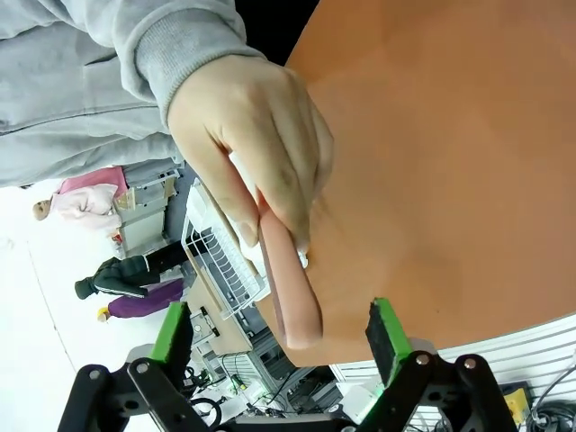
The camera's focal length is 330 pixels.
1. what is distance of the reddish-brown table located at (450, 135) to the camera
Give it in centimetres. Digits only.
38
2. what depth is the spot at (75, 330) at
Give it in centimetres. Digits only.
399
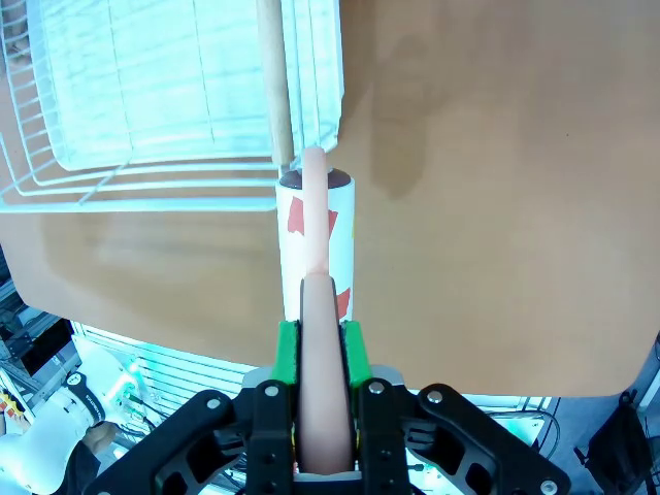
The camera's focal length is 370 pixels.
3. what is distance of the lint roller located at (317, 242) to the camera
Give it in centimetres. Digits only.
16
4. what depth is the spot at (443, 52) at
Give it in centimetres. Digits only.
28
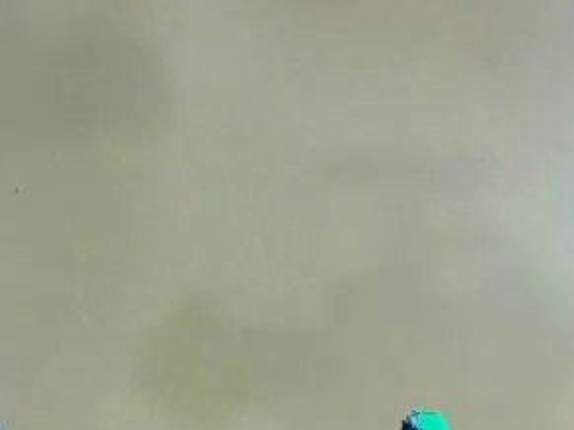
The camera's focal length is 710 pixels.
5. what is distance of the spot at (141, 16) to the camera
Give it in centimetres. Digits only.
32
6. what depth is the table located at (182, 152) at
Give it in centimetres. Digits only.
31
